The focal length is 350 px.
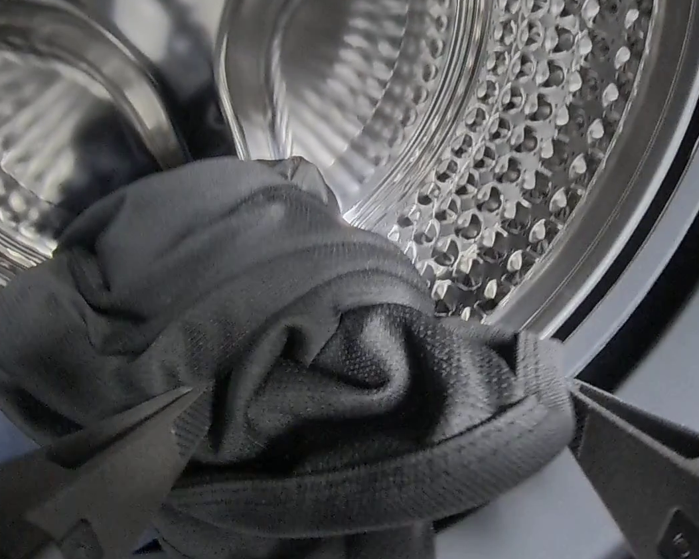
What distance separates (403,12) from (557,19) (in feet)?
0.43

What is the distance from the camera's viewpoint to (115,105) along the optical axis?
0.18m

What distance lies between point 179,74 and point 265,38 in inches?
2.36

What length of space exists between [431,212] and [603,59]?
190mm

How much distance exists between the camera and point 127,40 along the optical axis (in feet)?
0.51

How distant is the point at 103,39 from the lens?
0.15 meters

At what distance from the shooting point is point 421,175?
1.050 ft

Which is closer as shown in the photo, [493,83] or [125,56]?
[125,56]

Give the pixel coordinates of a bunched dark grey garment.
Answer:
[295,325]

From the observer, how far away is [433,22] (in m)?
0.25

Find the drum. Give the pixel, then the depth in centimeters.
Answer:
[546, 33], 18.0 centimeters

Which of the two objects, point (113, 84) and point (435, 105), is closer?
point (113, 84)

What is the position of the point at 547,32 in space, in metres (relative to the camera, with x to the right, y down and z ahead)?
(0.141, -0.170, 0.179)

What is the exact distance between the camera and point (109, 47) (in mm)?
153

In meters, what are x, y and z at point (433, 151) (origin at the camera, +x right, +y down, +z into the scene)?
(0.081, -0.121, 0.308)

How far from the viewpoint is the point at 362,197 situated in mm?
345

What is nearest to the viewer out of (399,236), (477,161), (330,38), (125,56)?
(125,56)

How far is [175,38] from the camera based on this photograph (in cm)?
16.5

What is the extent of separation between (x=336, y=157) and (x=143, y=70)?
0.576ft
